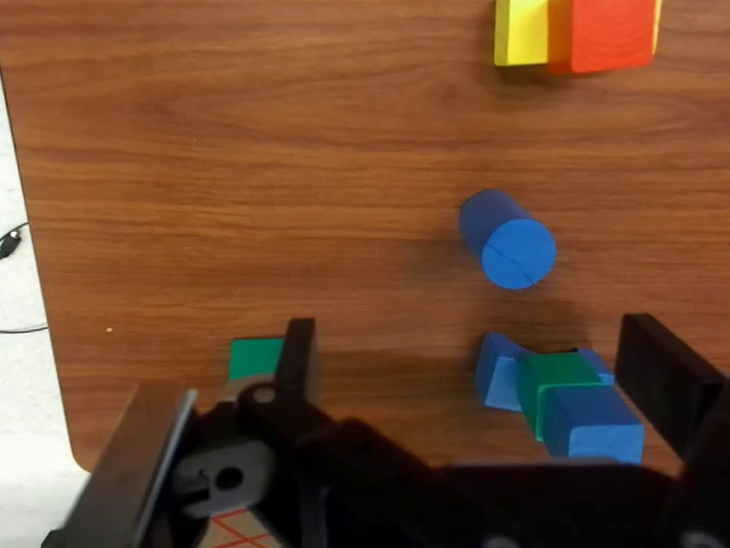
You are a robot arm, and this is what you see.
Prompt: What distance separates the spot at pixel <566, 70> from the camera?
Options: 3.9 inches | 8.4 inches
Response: 8.4 inches

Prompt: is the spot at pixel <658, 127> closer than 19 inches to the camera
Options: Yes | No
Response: Yes

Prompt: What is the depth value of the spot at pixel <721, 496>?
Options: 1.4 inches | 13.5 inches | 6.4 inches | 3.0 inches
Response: 3.0 inches

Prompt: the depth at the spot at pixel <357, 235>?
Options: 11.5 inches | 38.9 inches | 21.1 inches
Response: 11.5 inches

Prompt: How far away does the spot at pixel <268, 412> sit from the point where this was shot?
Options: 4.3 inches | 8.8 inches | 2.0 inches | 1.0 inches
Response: 4.3 inches

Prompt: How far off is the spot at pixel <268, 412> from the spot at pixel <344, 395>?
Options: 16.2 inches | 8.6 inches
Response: 8.6 inches

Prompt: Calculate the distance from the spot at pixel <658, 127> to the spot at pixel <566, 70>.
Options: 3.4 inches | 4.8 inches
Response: 3.4 inches

